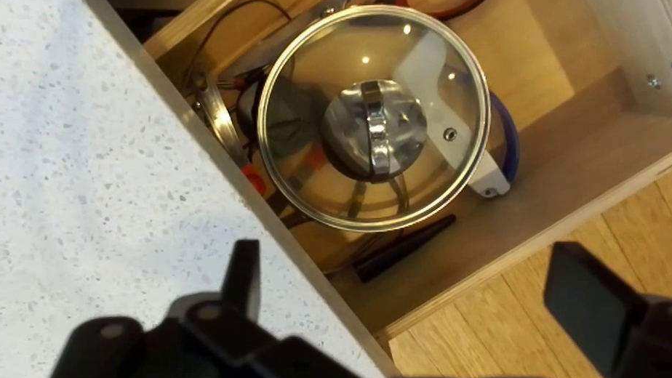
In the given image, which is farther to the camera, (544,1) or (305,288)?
(544,1)

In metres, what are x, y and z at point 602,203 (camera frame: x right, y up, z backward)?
(0.182, -0.010, -0.379)

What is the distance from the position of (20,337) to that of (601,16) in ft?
1.481

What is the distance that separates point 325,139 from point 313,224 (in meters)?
0.083

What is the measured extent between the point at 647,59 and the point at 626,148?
0.063 meters

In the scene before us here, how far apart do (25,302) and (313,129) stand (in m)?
0.235

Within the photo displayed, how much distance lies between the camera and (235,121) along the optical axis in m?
0.424

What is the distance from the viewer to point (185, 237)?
288mm

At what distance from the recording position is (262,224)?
290mm

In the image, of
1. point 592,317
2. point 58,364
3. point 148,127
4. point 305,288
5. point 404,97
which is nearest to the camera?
point 58,364

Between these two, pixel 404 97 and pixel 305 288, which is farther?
pixel 404 97

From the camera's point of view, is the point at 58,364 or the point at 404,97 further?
the point at 404,97

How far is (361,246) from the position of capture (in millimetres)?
464

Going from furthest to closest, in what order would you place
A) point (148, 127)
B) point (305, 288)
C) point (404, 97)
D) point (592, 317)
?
1. point (404, 97)
2. point (305, 288)
3. point (148, 127)
4. point (592, 317)

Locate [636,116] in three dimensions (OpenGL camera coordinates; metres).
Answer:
(0.228, 0.055, -0.425)

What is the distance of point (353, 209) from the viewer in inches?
17.68

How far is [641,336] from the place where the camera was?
10.5cm

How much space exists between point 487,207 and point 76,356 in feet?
1.287

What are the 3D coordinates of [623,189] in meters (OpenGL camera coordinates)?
(0.194, -0.001, -0.375)

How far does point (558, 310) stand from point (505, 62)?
0.308m

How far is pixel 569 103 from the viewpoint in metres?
0.440

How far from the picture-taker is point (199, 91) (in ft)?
1.341

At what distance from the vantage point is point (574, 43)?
1.399ft
